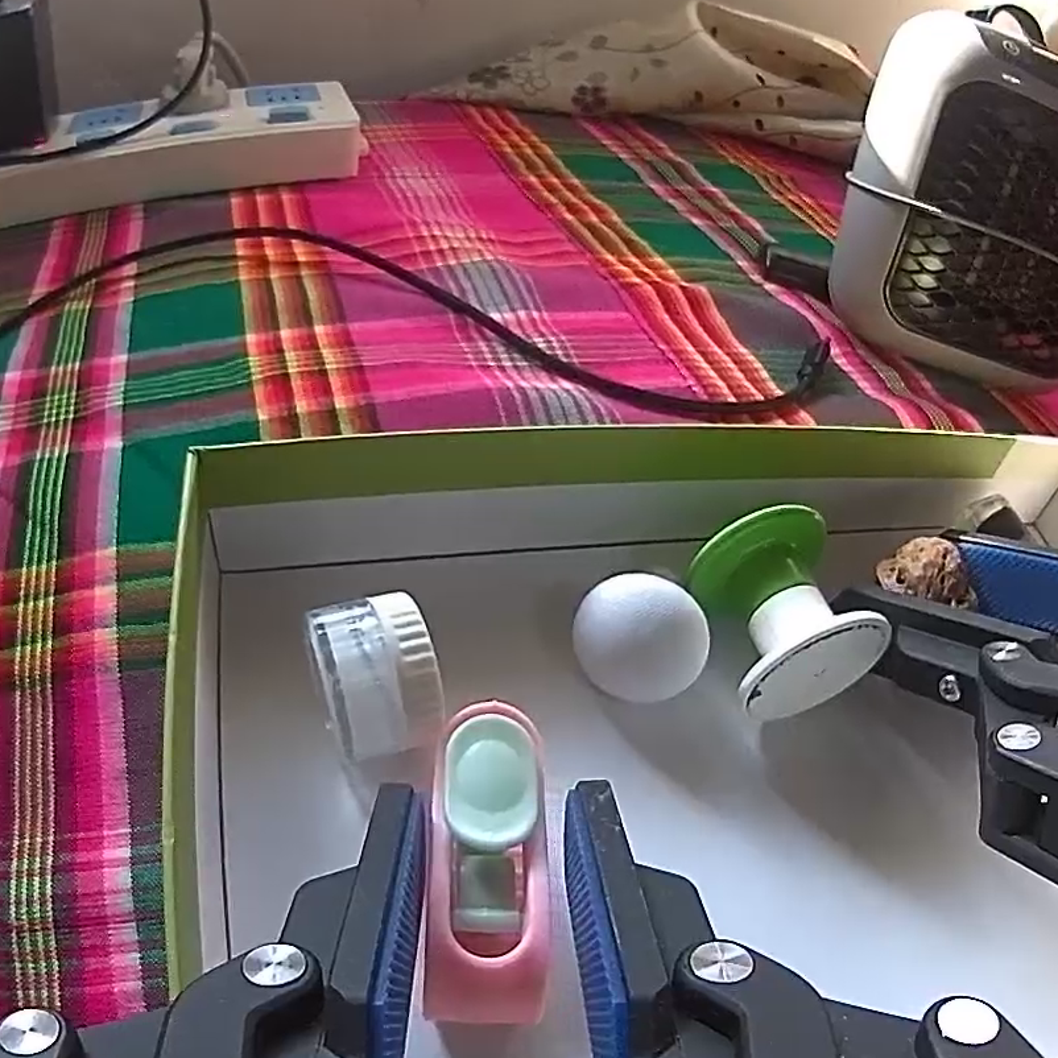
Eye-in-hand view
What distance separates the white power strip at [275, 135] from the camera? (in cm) around 28.2 cm
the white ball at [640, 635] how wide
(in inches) around 1.0 in
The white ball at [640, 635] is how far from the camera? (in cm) around 14.6 cm
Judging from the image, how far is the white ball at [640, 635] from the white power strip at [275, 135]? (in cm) around 26.3 cm
